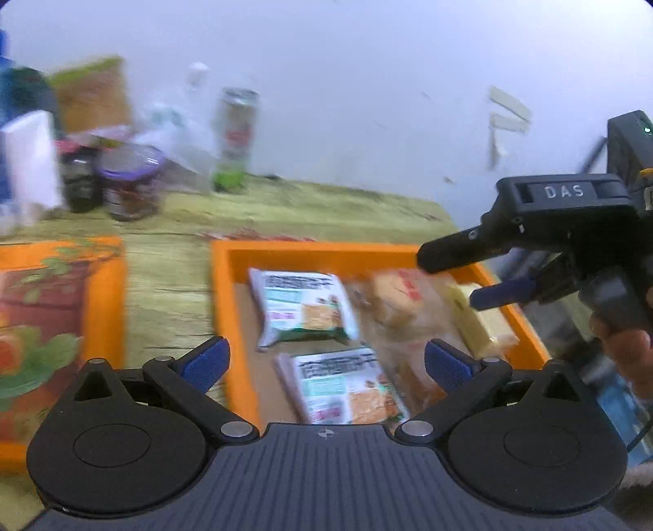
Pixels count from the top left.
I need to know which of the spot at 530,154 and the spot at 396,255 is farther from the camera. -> The spot at 530,154
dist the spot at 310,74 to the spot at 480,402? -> 0.489 metres
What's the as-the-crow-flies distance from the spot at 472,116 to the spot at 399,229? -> 0.286 metres
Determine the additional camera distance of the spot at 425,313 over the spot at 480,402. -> 0.271 metres
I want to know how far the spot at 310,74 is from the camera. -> 0.414 metres
